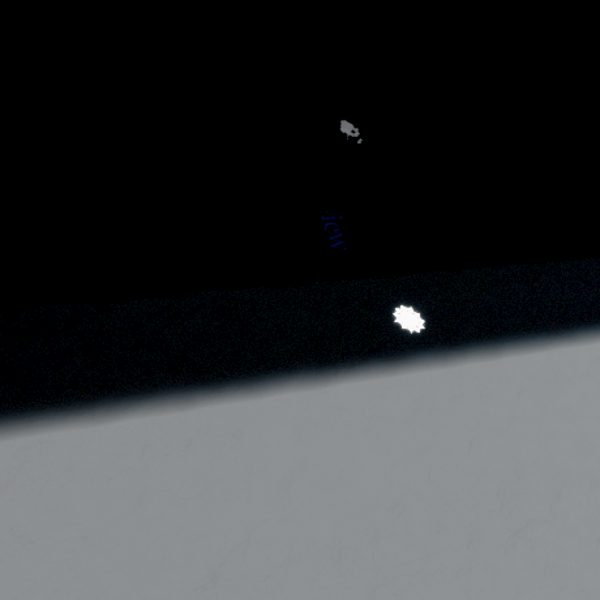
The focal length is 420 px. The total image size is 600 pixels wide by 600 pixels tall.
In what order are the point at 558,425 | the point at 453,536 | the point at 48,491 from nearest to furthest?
the point at 48,491, the point at 453,536, the point at 558,425

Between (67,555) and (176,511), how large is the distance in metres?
0.37

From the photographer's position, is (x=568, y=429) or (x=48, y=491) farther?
(x=568, y=429)

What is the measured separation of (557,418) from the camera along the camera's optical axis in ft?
6.70

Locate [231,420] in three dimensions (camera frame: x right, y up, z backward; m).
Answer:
(-0.29, -0.53, -1.80)

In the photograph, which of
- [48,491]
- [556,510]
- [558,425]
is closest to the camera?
[48,491]

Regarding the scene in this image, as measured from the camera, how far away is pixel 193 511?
5.21ft

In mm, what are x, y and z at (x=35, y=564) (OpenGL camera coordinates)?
(-906, -917, -1444)

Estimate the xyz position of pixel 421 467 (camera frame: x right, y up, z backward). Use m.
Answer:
(0.55, -0.76, -1.81)

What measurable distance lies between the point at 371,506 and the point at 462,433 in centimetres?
57

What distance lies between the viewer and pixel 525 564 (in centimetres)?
165

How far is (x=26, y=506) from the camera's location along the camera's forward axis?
5.03 feet

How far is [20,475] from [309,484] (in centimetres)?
109

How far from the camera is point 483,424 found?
197cm

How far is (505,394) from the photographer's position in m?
2.08

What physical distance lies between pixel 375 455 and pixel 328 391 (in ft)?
1.16

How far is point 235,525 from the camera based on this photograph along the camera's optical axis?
159 cm

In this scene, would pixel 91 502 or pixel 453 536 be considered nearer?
pixel 91 502

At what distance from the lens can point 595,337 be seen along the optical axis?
2387 mm

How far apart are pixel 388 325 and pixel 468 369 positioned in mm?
475

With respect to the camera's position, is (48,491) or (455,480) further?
(455,480)

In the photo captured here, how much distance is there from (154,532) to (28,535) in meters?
0.42

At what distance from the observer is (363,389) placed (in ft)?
6.44
